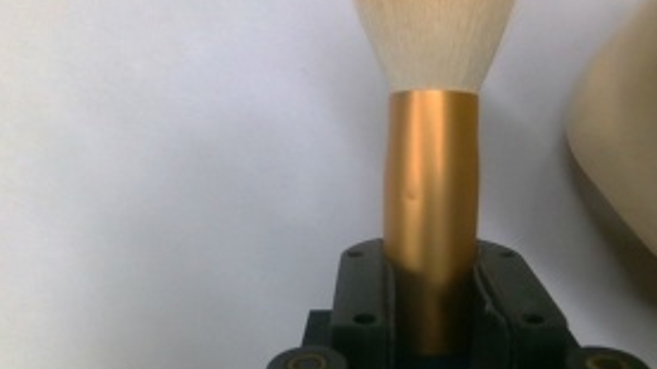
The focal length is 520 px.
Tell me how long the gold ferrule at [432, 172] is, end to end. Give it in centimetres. It measures roughly 4.1 centimetres.
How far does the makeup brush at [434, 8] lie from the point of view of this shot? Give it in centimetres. 7.9 centimetres, roughly.
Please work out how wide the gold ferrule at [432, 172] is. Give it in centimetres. Close to 1.4 centimetres.
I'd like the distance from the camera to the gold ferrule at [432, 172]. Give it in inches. Somewhere near 3.0 inches.
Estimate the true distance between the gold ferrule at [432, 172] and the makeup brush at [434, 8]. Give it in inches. Somewhere around 1.0 inches.
